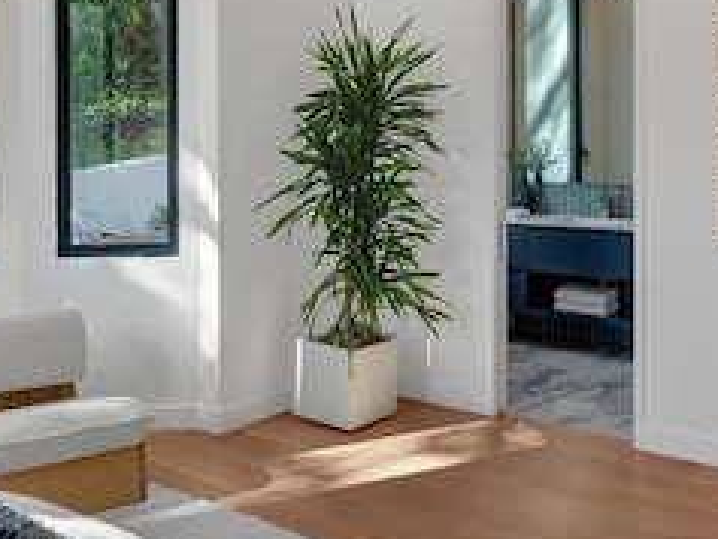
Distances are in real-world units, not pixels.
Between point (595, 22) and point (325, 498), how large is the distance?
3.85 meters

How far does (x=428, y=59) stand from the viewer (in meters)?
4.64

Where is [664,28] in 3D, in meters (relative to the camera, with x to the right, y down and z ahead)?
(1.30, -1.02, 3.91)

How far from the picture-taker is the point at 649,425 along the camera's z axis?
13.7 ft

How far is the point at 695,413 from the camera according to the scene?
4.05 metres

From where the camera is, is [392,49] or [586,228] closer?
[392,49]

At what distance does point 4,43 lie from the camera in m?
4.16

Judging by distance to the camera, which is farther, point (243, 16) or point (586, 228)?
point (586, 228)

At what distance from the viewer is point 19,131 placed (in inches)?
168

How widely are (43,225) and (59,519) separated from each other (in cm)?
235

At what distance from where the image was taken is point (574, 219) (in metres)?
6.00

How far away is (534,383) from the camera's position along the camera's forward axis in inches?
210

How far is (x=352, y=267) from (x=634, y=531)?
1.74 m

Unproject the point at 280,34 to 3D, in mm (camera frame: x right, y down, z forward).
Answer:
(-383, -1159, 4599)

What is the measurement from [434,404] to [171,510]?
5.52 feet

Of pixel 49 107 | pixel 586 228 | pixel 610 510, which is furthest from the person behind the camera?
pixel 586 228

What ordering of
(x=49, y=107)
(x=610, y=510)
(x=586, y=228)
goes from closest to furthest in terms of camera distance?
(x=610, y=510)
(x=49, y=107)
(x=586, y=228)

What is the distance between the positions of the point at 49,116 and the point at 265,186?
3.38ft

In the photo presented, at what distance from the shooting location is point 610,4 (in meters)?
6.10

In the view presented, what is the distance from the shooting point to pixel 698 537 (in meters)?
3.36

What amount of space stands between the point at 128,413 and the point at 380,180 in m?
1.64

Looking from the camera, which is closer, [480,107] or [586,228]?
[480,107]

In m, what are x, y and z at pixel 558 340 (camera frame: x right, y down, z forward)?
(1.28, 0.43, 6.17)
